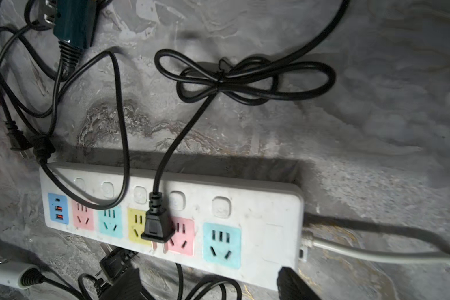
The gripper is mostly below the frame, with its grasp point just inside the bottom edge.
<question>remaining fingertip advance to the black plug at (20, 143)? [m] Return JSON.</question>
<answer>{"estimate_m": 0.194}</answer>
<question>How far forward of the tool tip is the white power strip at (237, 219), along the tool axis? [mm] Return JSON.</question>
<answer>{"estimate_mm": 63}</answer>
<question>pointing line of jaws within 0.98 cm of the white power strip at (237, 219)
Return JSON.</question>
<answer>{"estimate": false}</answer>
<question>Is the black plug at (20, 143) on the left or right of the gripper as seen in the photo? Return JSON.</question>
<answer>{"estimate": "left"}</answer>
